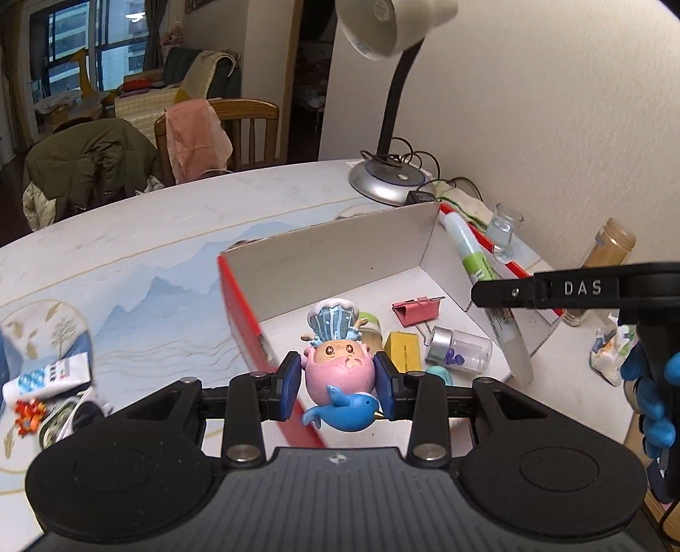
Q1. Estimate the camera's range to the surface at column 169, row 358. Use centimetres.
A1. 30.0 cm

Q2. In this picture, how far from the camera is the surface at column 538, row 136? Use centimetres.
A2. 51.6 cm

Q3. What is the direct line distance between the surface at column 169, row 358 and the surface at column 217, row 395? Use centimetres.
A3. 25.4 cm

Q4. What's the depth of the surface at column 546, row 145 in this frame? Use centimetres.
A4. 50.8 cm

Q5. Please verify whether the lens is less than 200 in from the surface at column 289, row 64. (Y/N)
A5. Y

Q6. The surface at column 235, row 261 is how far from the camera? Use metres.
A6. 0.276 m

